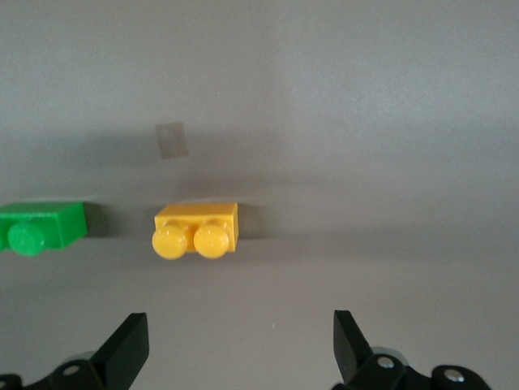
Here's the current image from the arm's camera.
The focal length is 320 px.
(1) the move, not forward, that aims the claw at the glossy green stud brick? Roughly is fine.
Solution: Approximately 16 cm to the left and 3 cm up.
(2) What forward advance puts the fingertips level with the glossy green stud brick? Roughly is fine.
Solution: 8 cm more.
